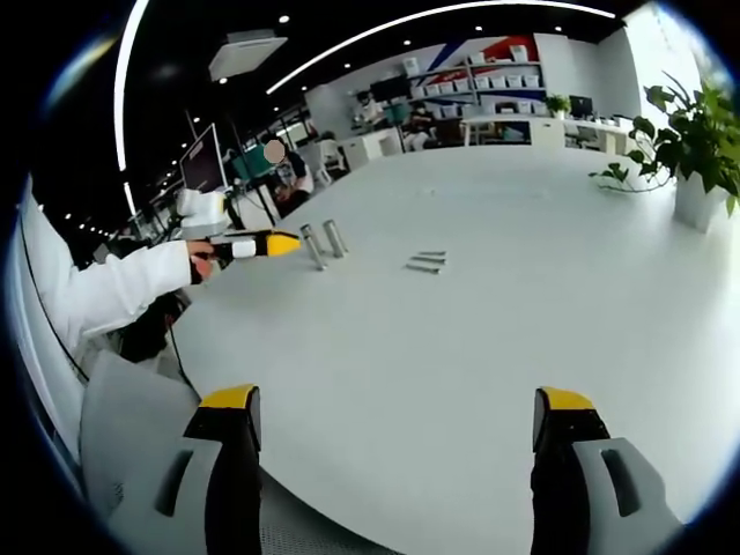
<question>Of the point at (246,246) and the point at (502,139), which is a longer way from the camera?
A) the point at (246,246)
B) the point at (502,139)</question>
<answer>B</answer>
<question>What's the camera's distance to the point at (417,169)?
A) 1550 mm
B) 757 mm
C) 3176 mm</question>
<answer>B</answer>
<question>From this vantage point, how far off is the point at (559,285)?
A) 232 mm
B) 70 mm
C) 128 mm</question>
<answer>A</answer>
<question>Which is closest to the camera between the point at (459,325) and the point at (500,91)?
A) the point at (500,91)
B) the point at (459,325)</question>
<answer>B</answer>
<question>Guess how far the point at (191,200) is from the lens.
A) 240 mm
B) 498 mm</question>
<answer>A</answer>
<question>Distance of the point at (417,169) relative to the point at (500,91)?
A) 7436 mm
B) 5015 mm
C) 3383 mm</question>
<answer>B</answer>
